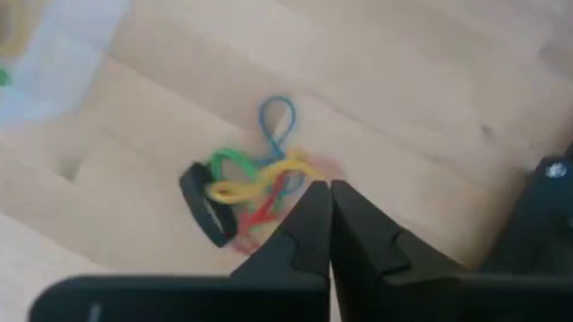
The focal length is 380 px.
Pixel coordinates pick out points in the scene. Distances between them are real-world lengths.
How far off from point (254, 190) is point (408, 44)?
15.0 cm

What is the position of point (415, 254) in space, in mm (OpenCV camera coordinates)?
(22, 16, 68)

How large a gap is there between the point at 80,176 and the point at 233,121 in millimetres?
121

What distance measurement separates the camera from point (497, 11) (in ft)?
0.862

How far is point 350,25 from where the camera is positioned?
0.266 metres

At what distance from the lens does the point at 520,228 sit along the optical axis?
25.2 centimetres

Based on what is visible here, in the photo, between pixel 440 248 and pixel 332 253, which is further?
pixel 440 248

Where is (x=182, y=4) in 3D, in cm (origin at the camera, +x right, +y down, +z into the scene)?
(-7.5, -11.2, 26.8)

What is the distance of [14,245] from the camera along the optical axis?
0.941 ft

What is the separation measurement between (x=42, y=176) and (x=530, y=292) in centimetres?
31.9

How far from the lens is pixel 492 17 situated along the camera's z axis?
263mm

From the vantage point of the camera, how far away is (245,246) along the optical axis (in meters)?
0.280

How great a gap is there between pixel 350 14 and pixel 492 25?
0.100 m

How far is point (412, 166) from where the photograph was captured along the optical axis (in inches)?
10.80

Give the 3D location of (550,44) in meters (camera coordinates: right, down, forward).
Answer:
(0.185, -0.082, 0.264)

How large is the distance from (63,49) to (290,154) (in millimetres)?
179

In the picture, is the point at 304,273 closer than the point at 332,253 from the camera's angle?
Yes

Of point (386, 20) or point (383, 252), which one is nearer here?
point (383, 252)

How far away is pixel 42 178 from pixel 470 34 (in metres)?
0.327

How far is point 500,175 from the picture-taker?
273 millimetres

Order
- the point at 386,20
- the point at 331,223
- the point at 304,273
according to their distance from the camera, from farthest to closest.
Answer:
the point at 386,20 > the point at 331,223 > the point at 304,273

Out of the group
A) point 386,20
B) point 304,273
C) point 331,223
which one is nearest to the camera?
point 304,273

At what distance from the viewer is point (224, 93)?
273mm
